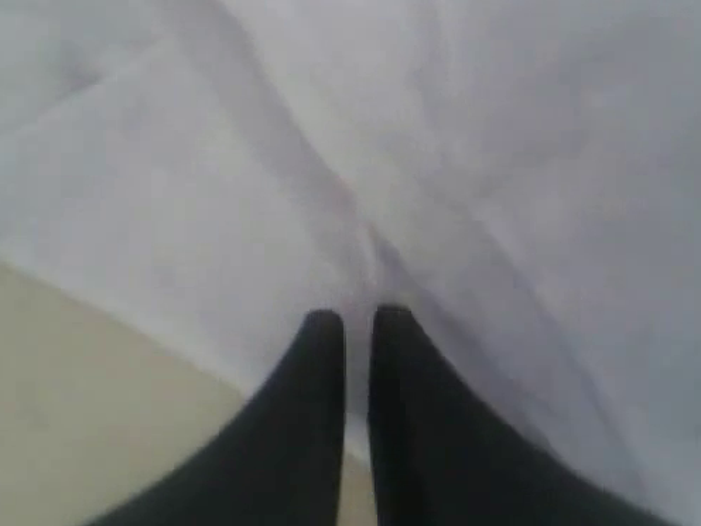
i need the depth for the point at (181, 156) Maybe 13.2 cm.
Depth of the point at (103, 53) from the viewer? About 13.0 cm from the camera.
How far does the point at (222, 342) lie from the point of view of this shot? The depth is 13.7 cm.
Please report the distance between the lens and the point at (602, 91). The depth is 12.5 cm.
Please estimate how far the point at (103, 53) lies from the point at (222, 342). About 5.9 cm.
